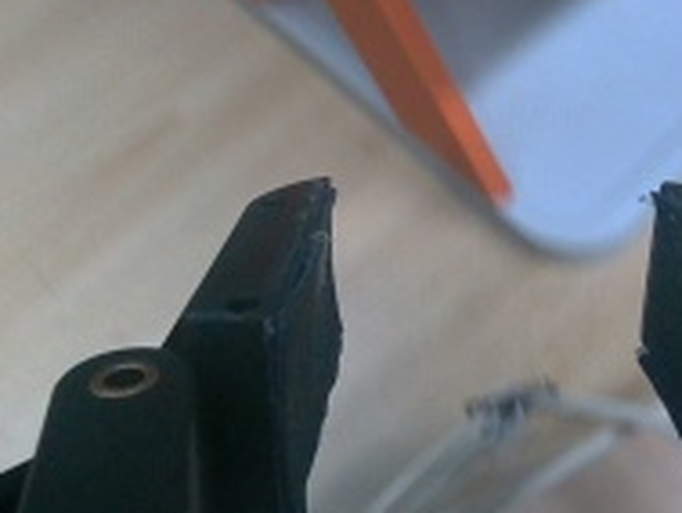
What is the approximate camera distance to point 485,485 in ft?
0.64

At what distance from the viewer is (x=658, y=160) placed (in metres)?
0.21

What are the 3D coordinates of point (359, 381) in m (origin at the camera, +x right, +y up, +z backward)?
(0.005, -0.033, -0.211)

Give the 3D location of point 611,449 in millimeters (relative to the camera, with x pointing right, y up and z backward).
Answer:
(68, -48, -192)

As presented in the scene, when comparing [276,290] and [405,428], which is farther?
[405,428]

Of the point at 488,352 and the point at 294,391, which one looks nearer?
the point at 294,391

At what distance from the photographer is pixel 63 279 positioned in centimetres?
23.9

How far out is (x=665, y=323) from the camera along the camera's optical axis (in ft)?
0.32

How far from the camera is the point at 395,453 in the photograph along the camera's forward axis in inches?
7.93

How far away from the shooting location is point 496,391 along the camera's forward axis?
20.3cm

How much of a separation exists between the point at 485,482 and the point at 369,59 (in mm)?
114

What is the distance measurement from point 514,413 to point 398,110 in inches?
3.50

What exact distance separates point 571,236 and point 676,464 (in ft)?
0.21

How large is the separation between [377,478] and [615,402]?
0.06 meters

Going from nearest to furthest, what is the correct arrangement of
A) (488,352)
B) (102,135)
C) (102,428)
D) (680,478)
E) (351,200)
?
(102,428), (680,478), (488,352), (351,200), (102,135)

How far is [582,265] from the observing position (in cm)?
21.2

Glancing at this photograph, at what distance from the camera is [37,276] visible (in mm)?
241

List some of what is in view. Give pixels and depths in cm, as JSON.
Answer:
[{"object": "orange leg", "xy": [380, 5], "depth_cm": 18.0}]
